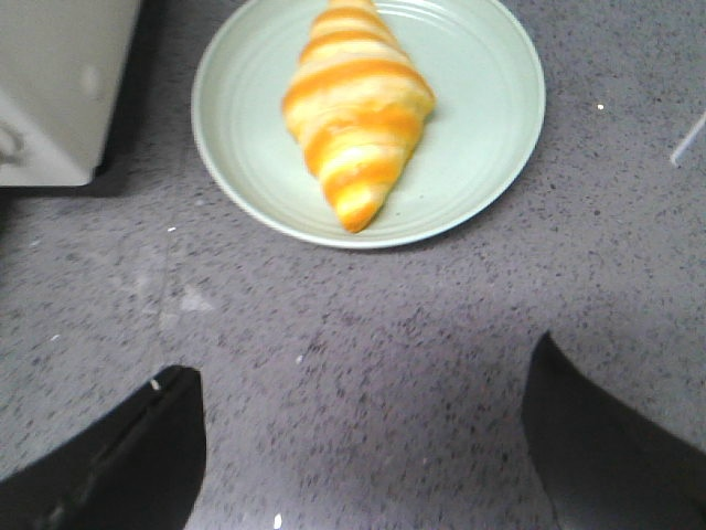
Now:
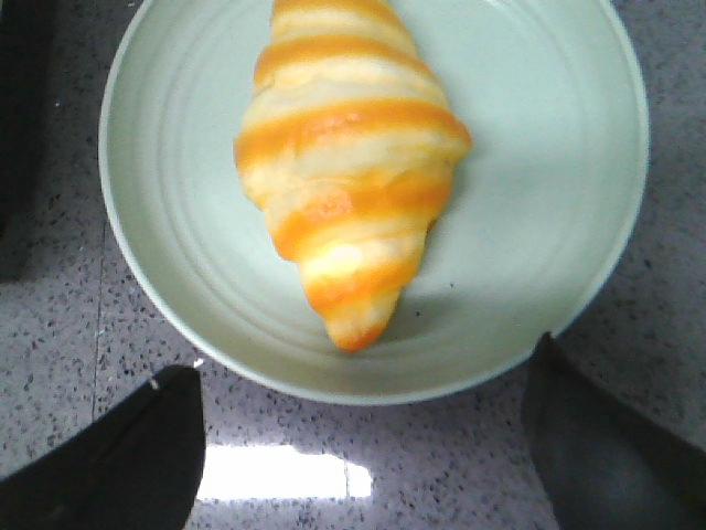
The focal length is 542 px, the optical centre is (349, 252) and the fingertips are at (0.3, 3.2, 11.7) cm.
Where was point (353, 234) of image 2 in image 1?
[358, 141]
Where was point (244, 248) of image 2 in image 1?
[282, 172]
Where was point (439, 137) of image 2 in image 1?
[413, 85]
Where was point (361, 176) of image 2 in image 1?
[364, 103]
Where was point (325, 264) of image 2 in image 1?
[339, 162]
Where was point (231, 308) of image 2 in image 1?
[271, 207]
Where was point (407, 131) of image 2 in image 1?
[393, 77]
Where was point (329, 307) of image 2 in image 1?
[340, 192]
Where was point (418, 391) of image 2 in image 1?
[399, 239]
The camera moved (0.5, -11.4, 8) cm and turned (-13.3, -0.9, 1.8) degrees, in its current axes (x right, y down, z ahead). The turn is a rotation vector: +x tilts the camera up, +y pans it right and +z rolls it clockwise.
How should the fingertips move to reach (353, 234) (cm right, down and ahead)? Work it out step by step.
In image 1: (358, 141)
Lens distortion: small
Corrected for the turn = (358, 141) rotated by (13.3, 0.9, -1.8) degrees = (362, 0)
Disparity in y = 0 - 234 = -234 px
Pixels from centre = 0 - 252 = -252 px
Depth = (focal length * move down - pixels from centre * move ahead) / disparity = (542 * (-11.4) - (-252) * 8) / (-234) = (-6178.8 - (-2016)) / (-234) = -4162.8 / (-234) = 17.8 cm
Right of the camera = (x - centre x) * depth / focal length = (353 - 349) * 17.8 / 542 = 0.1 cm
Down from the camera = (y - centre y) * depth / focal length = (234 - 252) * 17.8 / 542 = -0.6 cm
Offset = (right, down, depth) - fingertips = (0.1, -0.6, 17.8) - (0.3, 3.2, 11.7) = (-0.2, -3.8, 6.1) cm
Between the fingers? no
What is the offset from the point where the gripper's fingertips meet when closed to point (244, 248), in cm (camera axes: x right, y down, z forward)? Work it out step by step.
In image 1: (282, 172)
Lens distortion: small
Corrected for the turn = (282, 172) rotated by (13.3, 0.9, -1.8) degrees = (282, 39)
Disparity in y = 39 - 248 = -209 px
Pixels from centre = 39 - 252 = -213 px
Depth = (focal length * move down - pixels from centre * move ahead) / disparity = (542 * (-11.4) - (-213) * 8) / (-209) = (-6178.8 - (-1704)) / (-209) = -4474.8 / (-209) = 21.4 cm
Right of the camera = (x - centre x) * depth / focal length = (244 - 349) * 21.4 / 542 = -4.1 cm
Down from the camera = (y - centre y) * depth / focal length = (248 - 252) * 21.4 / 542 = -0.2 cm
Offset = (right, down, depth) - fingertips = (-4.1, -0.2, 21.4) - (0.3, 3.2, 11.7) = (-4.4, -3.4, 9.7) cm
Between the fingers? no
